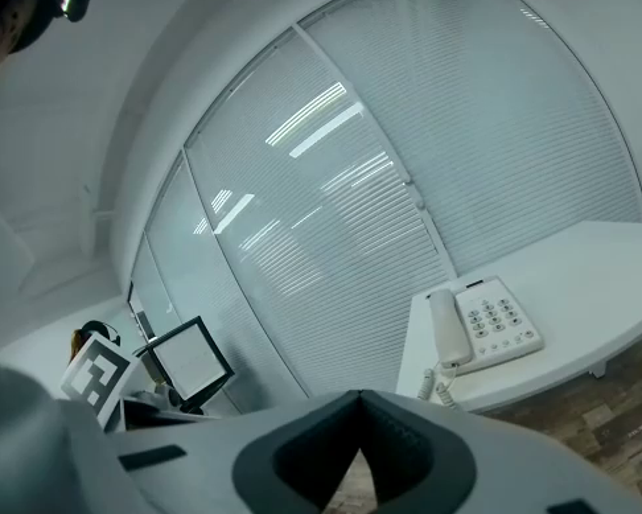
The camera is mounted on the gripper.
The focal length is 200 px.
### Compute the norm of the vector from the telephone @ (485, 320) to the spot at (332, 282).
Roughly 0.732 m

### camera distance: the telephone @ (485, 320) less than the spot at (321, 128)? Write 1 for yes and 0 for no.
1

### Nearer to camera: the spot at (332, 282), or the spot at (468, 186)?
The spot at (468, 186)

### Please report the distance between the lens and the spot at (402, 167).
Roughly 0.715 m

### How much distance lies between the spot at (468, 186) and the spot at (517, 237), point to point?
Roughly 0.273 m

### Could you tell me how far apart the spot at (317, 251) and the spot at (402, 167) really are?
Roughly 0.521 m

